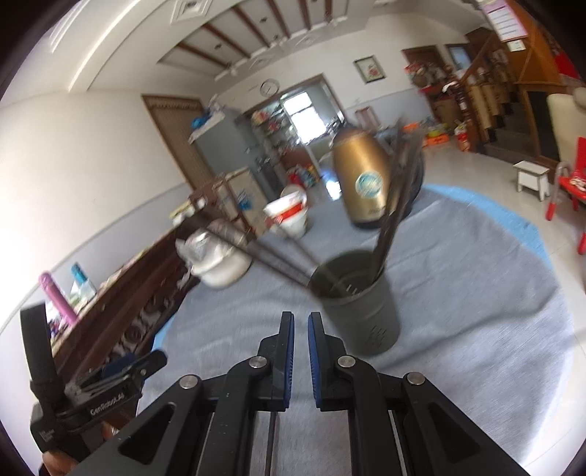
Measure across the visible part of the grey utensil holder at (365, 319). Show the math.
Real size ≈ 6.6 cm
Edge pixels: (330, 320), (390, 286)
Size in pixels = √((390 - 330)² + (320 - 286)²) = 69 px
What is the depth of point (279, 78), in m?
3.460
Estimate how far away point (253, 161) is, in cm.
275.4
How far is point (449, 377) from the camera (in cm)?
15.5
